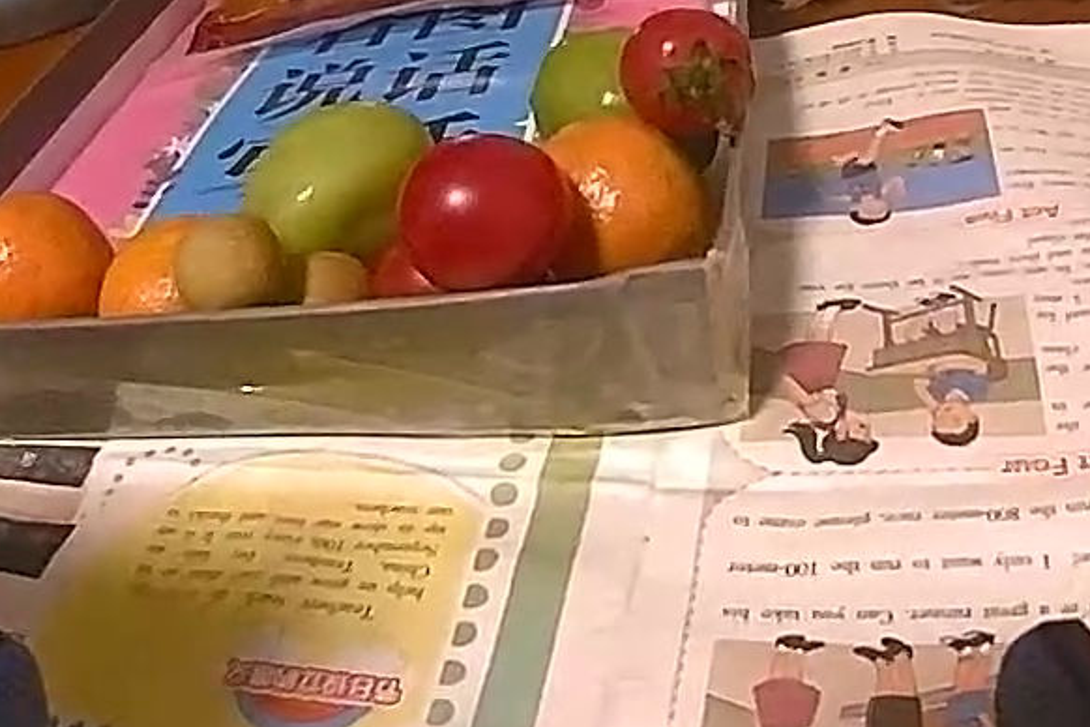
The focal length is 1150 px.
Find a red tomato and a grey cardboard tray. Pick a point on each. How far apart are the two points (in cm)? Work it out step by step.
Red tomato: at (482, 214), depth ≈ 20.5 cm
Grey cardboard tray: at (648, 349), depth ≈ 21.4 cm
Offset in the image plane ≈ 3.9 cm
Depth offset = 21.4 - 20.5 = 0.9 cm
Straight-line distance = √(offset in the image plane² + depth offset²) = √(3.9² + 0.9²) = 4.0 cm
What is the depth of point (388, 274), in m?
0.239
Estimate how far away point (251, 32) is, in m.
0.403
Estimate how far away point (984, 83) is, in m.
0.302
